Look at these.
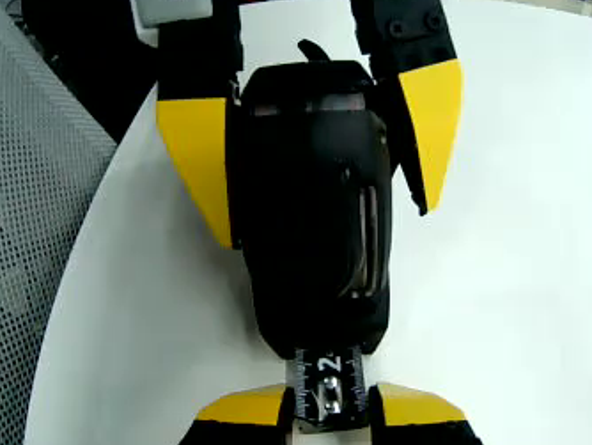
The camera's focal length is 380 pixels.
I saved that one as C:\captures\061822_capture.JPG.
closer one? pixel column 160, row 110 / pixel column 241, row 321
pixel column 160, row 110
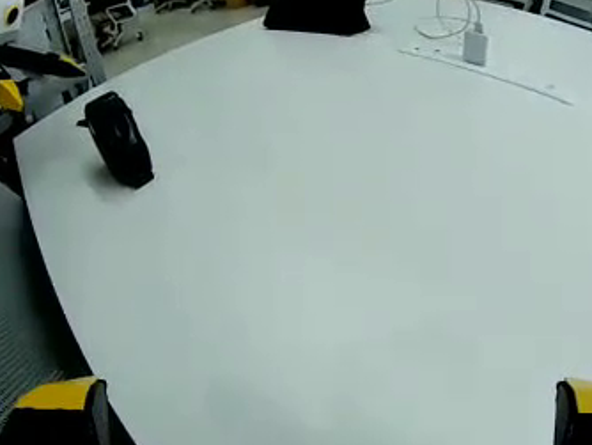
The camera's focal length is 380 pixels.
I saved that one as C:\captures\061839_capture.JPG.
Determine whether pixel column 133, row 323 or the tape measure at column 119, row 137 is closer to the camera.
pixel column 133, row 323
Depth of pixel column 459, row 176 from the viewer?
12.3 inches
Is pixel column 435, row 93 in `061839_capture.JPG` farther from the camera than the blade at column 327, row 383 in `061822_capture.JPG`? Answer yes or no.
yes
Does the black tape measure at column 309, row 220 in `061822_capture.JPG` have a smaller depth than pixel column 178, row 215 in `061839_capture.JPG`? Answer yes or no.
yes
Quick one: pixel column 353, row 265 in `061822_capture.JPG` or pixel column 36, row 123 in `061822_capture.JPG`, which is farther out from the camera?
pixel column 36, row 123 in `061822_capture.JPG`
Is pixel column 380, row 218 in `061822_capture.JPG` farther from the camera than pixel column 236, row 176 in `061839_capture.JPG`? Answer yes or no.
no
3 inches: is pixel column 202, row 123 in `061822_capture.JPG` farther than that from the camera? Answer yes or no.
yes
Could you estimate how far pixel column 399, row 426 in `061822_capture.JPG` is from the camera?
3.1 inches
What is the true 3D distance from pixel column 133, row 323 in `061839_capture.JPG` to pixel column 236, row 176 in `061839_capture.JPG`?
6.6 inches
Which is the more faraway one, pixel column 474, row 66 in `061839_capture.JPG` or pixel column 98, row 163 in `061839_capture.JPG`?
pixel column 474, row 66 in `061839_capture.JPG`
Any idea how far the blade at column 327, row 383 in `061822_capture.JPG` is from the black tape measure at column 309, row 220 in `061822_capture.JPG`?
2.3 inches
